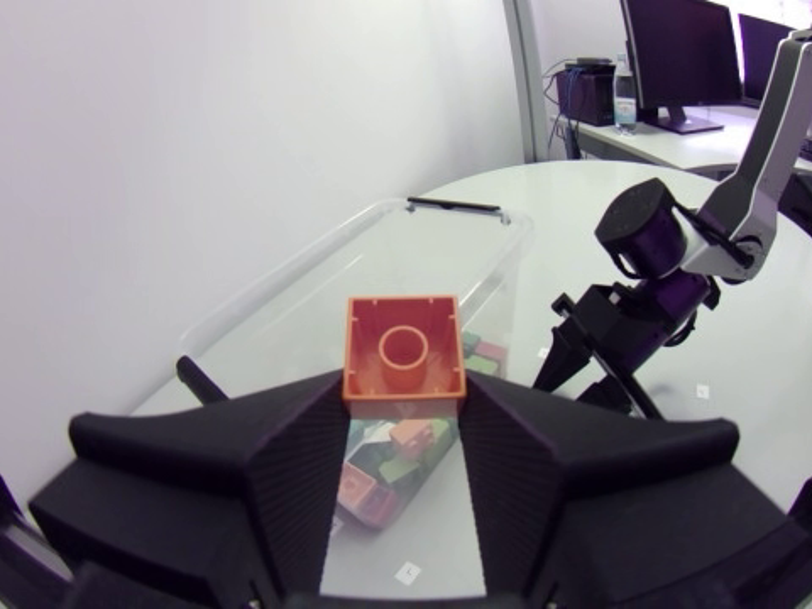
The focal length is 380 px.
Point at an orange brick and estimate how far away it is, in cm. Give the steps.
Pixel: (405, 354)
Edges: (403, 296), (403, 415)
Size in pixels = 415 − 296 = 119 px
Physical size ≈ 3.3 cm
Distance from the camera = focal length × physical size ÷ size in pixels = 380 × 3.3 ÷ 119 = 10.5 cm
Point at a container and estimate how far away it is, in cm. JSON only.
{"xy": [303, 279], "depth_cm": 35.8}
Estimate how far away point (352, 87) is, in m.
0.717
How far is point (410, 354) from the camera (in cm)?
10.3
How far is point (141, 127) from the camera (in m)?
0.418
